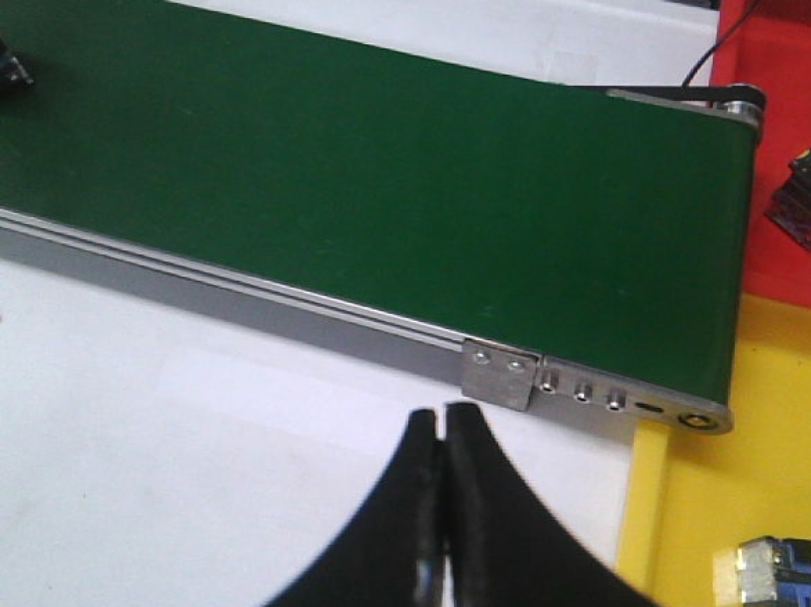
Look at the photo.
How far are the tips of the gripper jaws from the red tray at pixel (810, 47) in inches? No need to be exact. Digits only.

18

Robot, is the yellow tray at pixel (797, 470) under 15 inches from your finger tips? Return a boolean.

True

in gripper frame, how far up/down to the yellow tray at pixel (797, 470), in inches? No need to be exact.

5 down

